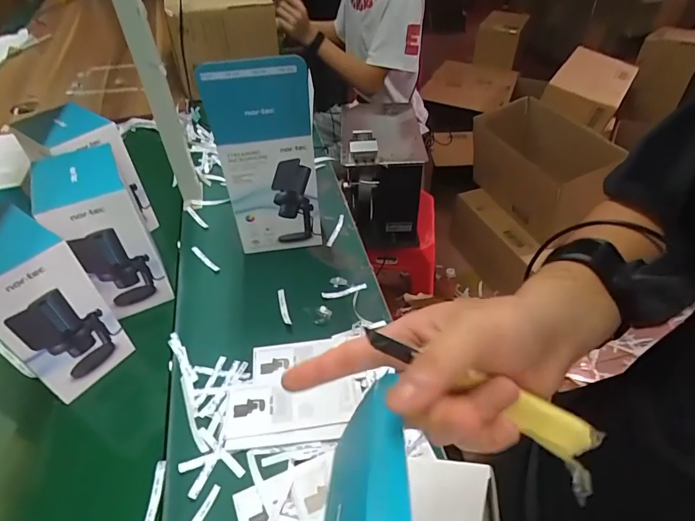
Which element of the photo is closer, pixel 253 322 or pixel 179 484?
pixel 179 484

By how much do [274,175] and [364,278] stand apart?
0.24 m

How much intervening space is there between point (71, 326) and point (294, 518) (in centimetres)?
37.9

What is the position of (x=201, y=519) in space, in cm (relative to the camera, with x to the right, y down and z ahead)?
(-16.9, 29.9, 49.3)

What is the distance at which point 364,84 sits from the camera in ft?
4.38

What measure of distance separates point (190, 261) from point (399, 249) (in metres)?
0.62

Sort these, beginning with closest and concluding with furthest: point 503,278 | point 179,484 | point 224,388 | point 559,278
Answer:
point 559,278 < point 179,484 < point 224,388 < point 503,278

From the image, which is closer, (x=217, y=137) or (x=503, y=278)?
(x=217, y=137)

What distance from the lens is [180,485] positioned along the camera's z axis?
0.52m

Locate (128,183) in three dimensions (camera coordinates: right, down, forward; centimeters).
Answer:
(-40.8, -14.4, 79.3)

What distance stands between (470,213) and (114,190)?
1.39 m

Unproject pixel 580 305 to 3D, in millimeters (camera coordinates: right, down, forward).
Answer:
(139, 27, 254)

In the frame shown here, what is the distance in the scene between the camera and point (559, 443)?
0.23m

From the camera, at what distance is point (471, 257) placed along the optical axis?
68.88 inches

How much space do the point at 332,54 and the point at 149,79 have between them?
62.4 centimetres

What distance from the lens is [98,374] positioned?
63.1 cm

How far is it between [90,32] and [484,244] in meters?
1.67

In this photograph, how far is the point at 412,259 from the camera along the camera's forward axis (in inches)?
49.79

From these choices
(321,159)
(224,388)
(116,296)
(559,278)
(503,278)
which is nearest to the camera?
(559,278)

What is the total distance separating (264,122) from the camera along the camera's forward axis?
2.086 feet

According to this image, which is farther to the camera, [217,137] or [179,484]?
[217,137]

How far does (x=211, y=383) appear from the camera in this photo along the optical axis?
0.62m

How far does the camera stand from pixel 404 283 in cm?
176.3
